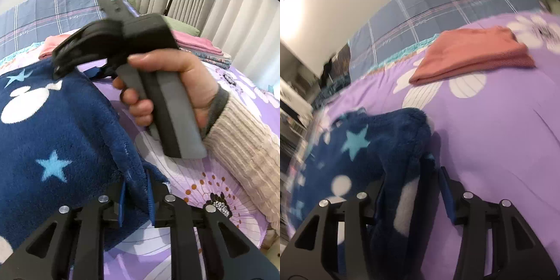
Which of pixel (x=364, y=86) and the folded salmon-pink garment located at (x=473, y=54) is at the greater distance from the camera?
Answer:
pixel (x=364, y=86)
Which is nearer to us in this shot, pixel (x=480, y=86) or pixel (x=448, y=177)?
Answer:
pixel (x=448, y=177)
Of pixel (x=505, y=225) and pixel (x=386, y=209), which lies nearer to the camera?
Answer:
pixel (x=505, y=225)
Estimate the distance between the camera and pixel (x=335, y=51). I need it in cm.
Answer:
99.8
Distance of pixel (x=346, y=63) from the lens in cm?
Answer:
94.3
dist pixel (x=364, y=86) to the folded salmon-pink garment located at (x=473, y=54) in cm?
Answer:
61.4
